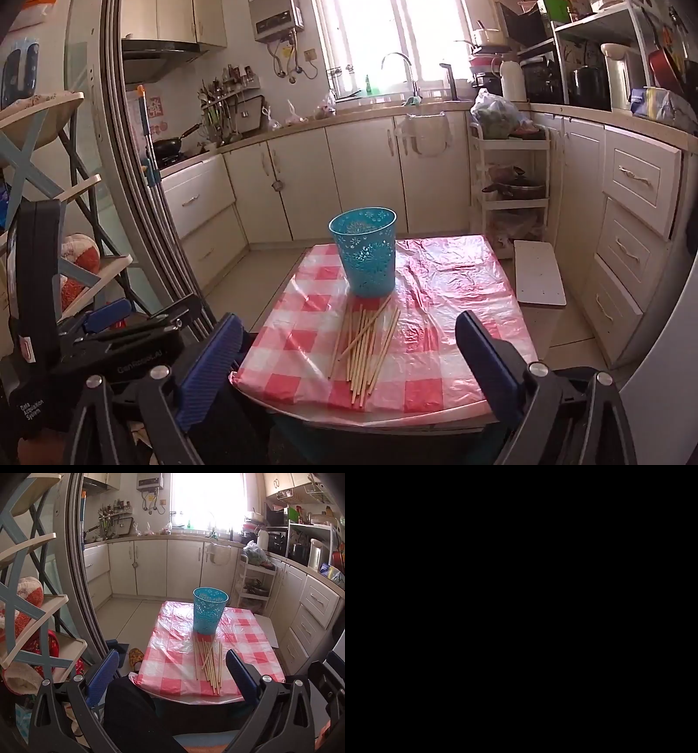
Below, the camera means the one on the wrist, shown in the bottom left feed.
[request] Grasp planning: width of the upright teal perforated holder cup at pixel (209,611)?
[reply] 11.4 cm
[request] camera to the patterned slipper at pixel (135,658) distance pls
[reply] 80.9 cm
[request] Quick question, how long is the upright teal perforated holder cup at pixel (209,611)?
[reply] 19.5 cm
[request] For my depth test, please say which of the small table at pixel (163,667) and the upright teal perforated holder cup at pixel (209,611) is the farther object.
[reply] the upright teal perforated holder cup
